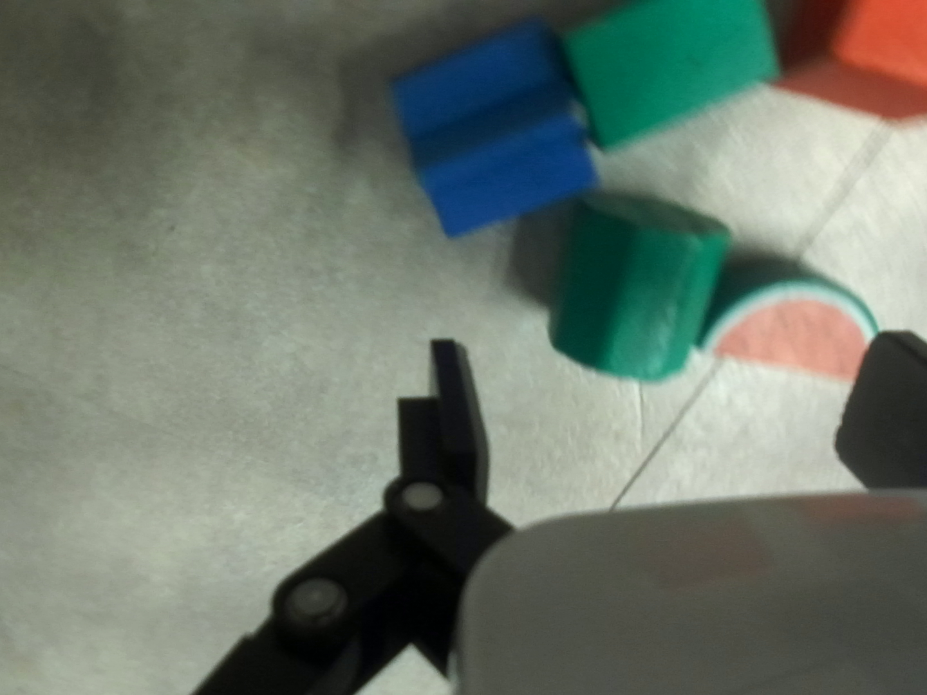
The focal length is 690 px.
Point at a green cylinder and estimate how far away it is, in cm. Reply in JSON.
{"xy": [638, 289], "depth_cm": 17.4}
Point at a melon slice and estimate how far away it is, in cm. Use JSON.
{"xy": [799, 329], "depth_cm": 19.2}
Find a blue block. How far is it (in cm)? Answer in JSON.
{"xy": [497, 129], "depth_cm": 16.1}
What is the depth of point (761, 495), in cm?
24.1
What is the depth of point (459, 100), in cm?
16.5
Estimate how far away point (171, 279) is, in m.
0.222
